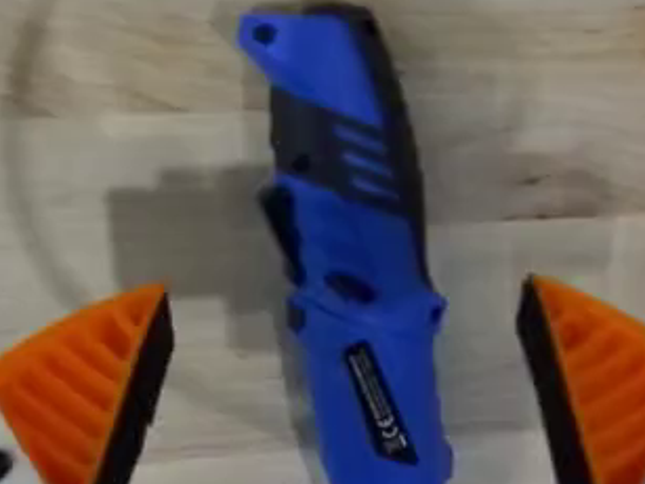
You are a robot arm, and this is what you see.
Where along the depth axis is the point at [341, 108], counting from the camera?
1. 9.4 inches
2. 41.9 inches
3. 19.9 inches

1

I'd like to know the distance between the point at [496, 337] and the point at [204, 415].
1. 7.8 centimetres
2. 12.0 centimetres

2

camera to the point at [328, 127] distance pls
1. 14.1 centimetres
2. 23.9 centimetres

2

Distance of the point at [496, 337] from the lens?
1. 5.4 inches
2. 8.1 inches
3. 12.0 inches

3

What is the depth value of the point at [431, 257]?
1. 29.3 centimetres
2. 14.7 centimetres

1

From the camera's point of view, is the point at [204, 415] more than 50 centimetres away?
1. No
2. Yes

1

